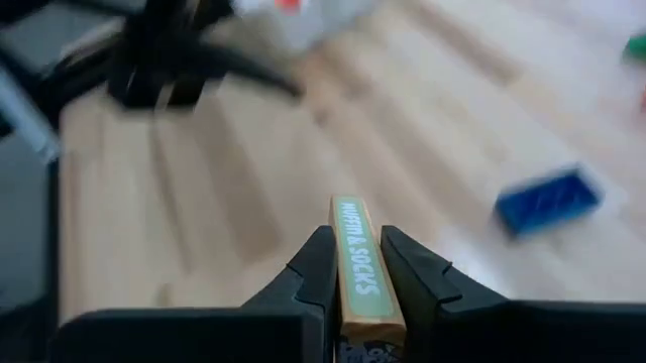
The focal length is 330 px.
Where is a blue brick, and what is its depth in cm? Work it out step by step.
Position in the image: (557, 200)
Edges: (540, 181), (555, 224)
Size in pixels = √((555 - 540)² + (224 - 181)²) = 46 px
Real size ≈ 3.6 cm
Depth = focal length × real size / size in pixels = 330 × 3.6 / 46 = 25.8 cm
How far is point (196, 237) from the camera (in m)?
0.333
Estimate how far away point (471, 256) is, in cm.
26.2
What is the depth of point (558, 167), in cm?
28.1
